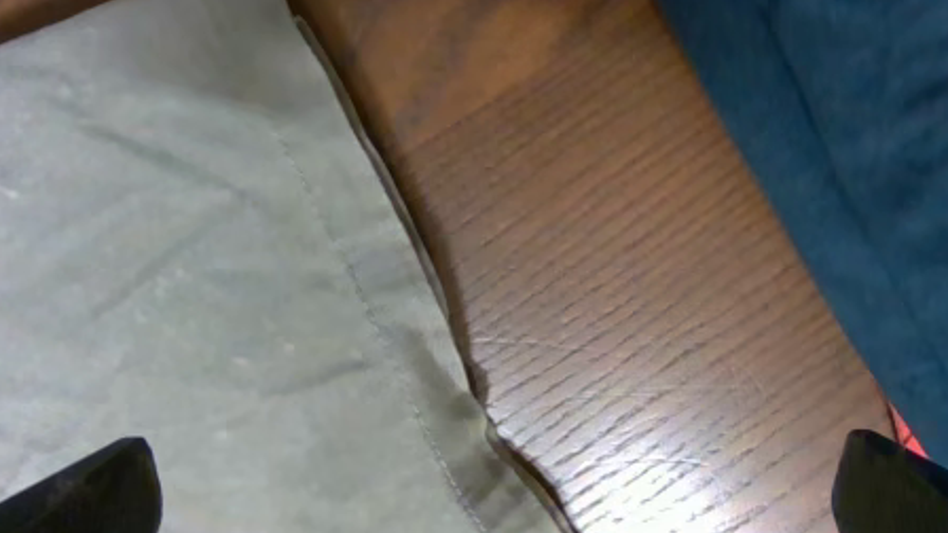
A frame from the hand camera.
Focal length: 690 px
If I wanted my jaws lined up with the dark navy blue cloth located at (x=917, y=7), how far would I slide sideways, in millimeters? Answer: Right 100 mm
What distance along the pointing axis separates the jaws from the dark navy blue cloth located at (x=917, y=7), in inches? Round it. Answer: About 4 in
